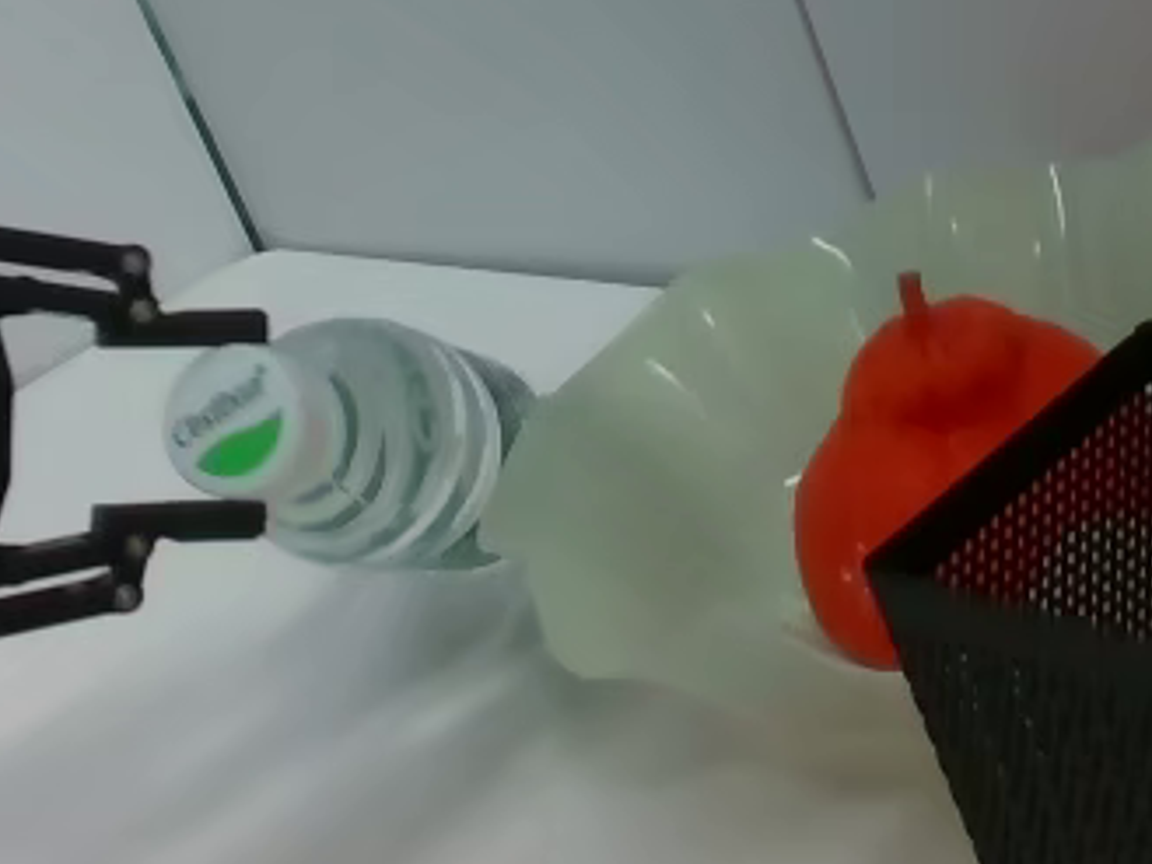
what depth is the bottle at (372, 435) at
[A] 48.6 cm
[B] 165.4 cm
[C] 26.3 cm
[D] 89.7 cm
[A]
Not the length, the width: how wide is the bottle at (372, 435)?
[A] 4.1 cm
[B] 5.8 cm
[B]
